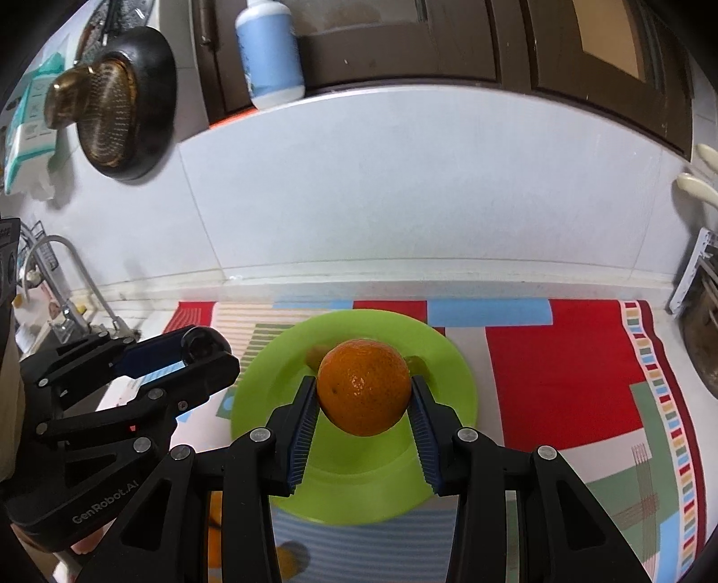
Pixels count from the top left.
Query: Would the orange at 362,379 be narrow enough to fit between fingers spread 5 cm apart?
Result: yes
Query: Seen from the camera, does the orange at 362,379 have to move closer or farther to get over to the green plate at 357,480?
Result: farther
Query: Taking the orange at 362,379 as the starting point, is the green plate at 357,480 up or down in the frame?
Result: down
